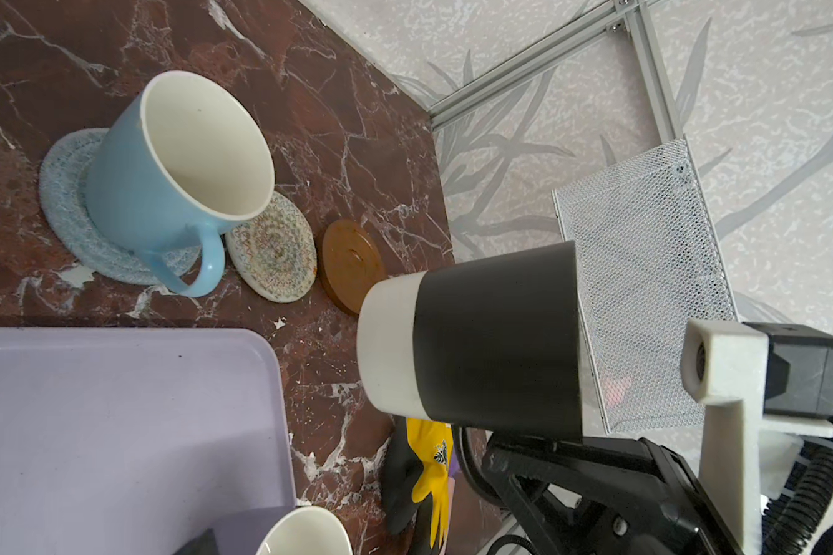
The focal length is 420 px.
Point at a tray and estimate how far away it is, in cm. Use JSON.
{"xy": [34, 456], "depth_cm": 23.4}
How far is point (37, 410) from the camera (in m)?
0.239
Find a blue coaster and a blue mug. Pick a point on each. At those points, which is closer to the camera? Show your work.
Blue coaster: pixel (71, 155), depth ≈ 27.8 cm
Blue mug: pixel (150, 207), depth ≈ 23.8 cm
Depths: 23.8 < 27.8
Closer: blue mug
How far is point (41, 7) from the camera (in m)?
0.287
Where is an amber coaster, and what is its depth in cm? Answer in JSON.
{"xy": [350, 259], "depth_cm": 49.8}
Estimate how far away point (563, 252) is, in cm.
18.1
